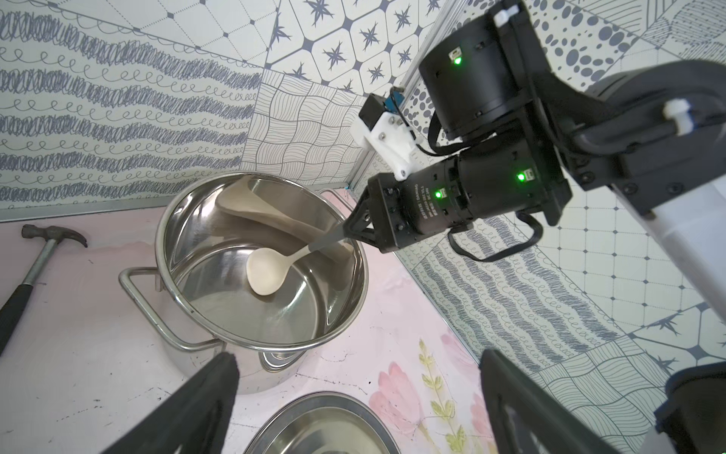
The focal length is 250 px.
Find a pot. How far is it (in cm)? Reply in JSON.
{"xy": [250, 324], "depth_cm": 41.2}
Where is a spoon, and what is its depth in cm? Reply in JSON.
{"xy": [268, 265], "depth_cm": 45.7}
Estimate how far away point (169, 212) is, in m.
0.284
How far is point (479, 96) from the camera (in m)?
0.167
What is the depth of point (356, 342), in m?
0.489
